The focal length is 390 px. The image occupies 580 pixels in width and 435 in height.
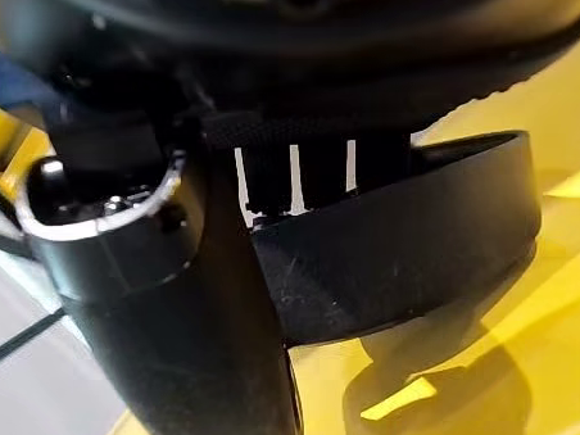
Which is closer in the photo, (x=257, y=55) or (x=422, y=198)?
(x=257, y=55)

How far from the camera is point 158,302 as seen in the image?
60 mm

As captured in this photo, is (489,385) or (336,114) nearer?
(336,114)

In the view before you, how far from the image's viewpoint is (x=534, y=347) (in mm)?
100

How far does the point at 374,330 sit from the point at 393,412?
4.2cm

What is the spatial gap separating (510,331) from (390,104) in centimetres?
8.5

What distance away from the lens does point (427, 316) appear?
14.7 centimetres

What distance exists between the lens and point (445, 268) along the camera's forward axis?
0.095 m

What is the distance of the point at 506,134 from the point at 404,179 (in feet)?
0.158

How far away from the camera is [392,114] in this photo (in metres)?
0.066

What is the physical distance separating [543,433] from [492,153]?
0.064m

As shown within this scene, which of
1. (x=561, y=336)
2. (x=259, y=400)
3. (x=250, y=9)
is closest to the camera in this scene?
(x=250, y=9)

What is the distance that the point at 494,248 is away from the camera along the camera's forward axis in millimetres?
100

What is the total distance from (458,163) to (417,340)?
73 mm

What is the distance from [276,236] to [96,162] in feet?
0.139

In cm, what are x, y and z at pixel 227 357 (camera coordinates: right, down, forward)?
(-1.1, 2.5, 6.6)

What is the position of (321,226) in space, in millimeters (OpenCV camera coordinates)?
(7, 2, 91)

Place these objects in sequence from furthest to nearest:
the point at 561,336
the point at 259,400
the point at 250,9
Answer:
the point at 561,336 > the point at 259,400 > the point at 250,9

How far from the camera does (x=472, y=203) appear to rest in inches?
3.83

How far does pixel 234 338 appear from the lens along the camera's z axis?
6.6cm

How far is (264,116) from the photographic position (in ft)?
0.205

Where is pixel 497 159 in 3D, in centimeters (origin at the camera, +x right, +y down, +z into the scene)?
(5.2, -1.4, 10.0)

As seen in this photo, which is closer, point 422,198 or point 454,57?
point 454,57
